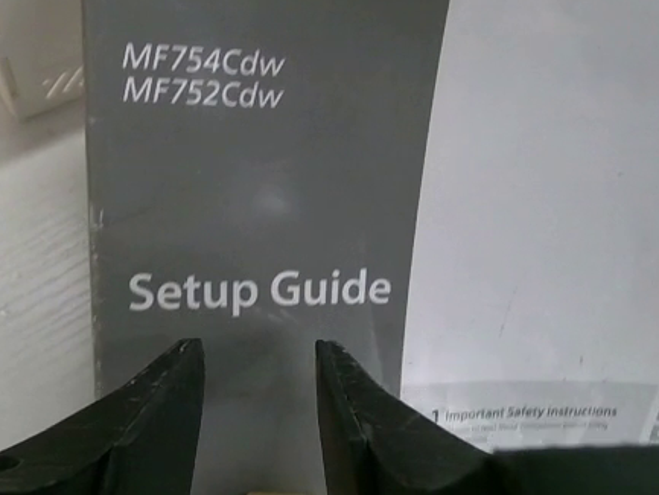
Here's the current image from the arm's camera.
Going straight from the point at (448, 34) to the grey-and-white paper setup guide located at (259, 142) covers 51 mm.
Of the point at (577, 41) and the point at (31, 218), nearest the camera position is the point at (577, 41).
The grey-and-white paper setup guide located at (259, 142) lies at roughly 147 mm from the camera.
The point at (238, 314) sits 152 mm from the camera.
